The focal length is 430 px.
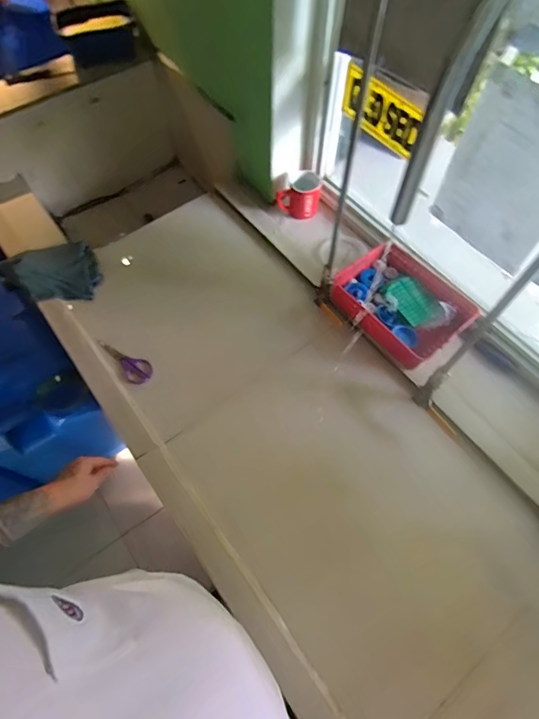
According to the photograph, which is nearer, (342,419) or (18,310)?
(342,419)

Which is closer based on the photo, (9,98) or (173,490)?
(173,490)

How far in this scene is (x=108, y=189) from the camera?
134.2 centimetres

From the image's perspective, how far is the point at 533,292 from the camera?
825 mm

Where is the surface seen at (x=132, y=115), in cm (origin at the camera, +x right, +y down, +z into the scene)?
(-38.0, -67.5, 118.4)

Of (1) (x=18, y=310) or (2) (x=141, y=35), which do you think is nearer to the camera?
(1) (x=18, y=310)

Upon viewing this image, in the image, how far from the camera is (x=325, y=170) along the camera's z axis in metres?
1.108

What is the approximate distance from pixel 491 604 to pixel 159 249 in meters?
0.959

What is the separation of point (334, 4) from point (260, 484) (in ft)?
3.029

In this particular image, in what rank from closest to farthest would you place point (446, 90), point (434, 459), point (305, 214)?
point (446, 90), point (434, 459), point (305, 214)

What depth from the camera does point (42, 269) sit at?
3.225ft

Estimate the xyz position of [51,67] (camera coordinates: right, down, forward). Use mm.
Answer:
(-565, -757, 1107)

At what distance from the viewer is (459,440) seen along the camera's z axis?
32.76 inches

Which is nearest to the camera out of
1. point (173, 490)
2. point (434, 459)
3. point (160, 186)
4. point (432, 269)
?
point (173, 490)

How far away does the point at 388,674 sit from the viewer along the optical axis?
69.1cm

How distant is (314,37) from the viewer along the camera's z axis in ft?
2.772

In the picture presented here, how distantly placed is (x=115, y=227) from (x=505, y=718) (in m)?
1.547

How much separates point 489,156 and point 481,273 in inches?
10.25

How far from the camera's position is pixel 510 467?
836 mm

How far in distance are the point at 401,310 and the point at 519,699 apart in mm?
686

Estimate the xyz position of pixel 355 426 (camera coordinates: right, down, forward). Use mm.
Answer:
(174, 137, 871)

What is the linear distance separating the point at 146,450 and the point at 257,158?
0.921 m

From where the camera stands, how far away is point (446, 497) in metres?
0.811
